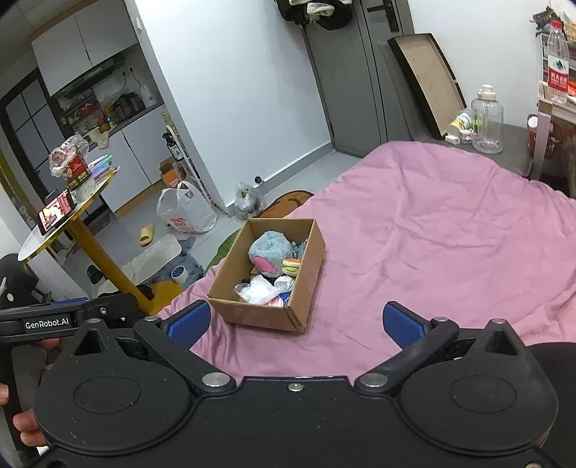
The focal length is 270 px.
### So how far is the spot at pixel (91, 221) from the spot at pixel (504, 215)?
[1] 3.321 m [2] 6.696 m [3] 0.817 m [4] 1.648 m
[1] 3.321 m

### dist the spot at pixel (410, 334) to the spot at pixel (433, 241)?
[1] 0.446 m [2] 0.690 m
[1] 0.446 m

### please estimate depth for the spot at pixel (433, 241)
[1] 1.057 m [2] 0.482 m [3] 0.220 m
[2] 0.482 m

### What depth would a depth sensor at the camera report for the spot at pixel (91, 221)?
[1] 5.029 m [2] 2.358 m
[2] 2.358 m

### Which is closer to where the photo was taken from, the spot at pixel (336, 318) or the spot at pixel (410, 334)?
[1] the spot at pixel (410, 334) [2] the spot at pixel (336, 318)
[1] the spot at pixel (410, 334)

